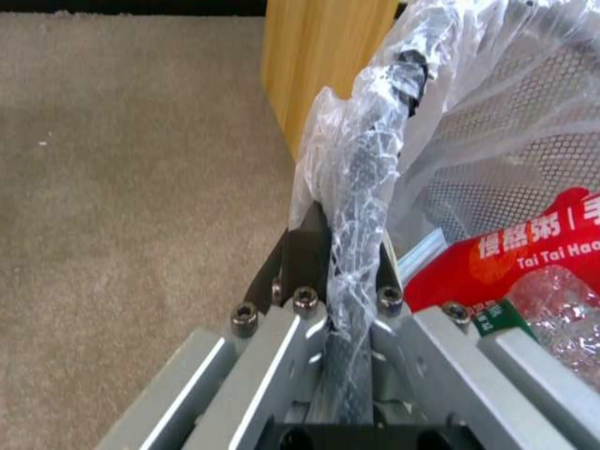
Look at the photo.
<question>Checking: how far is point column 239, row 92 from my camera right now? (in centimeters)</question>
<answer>About 76.6 cm</answer>
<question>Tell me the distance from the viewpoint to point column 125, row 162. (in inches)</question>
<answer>About 23.0 in</answer>
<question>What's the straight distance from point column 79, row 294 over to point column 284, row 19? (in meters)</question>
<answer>About 0.533 m</answer>
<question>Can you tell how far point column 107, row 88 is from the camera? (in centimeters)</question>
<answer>About 66.5 cm</answer>
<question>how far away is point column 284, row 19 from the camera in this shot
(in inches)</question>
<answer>About 25.0 in</answer>
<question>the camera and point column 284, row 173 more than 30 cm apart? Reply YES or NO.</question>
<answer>YES</answer>
